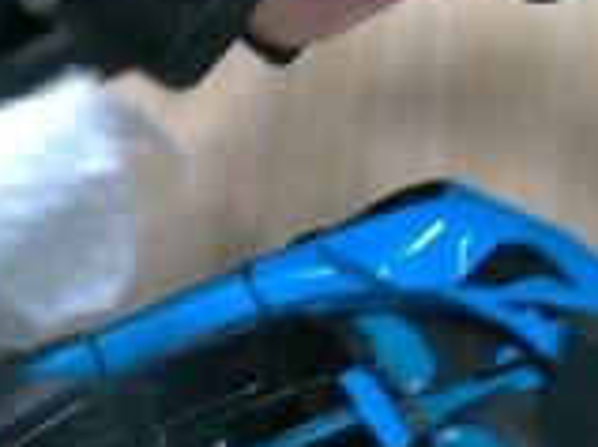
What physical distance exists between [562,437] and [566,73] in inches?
4.83

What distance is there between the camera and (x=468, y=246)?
0.131m

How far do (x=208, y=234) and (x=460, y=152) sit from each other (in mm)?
57

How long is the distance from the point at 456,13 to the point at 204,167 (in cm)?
7.7

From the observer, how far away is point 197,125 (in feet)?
0.556

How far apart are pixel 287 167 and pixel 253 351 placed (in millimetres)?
69

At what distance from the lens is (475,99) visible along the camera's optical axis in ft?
0.614

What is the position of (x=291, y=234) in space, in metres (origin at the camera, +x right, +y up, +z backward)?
(-0.002, -0.002, -0.156)

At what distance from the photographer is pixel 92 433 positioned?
9.3cm

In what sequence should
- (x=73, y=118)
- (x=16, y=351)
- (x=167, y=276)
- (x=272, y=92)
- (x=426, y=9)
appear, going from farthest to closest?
(x=426, y=9) → (x=272, y=92) → (x=167, y=276) → (x=16, y=351) → (x=73, y=118)

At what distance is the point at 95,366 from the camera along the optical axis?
105mm

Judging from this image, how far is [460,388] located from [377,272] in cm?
2.1

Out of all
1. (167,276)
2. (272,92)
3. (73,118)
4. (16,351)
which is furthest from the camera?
(272,92)

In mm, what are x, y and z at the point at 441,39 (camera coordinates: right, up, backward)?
(31, 41, -198)

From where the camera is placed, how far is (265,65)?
183 millimetres

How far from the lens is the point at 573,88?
0.194 m

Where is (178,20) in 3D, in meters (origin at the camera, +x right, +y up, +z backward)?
(-0.012, 0.019, -0.080)

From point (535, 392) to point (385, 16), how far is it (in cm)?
11.0

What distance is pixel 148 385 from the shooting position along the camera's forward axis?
3.86 inches

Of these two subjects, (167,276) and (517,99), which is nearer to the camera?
(167,276)

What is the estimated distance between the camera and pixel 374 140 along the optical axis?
17.5 cm

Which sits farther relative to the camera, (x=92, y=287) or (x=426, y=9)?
(x=426, y=9)
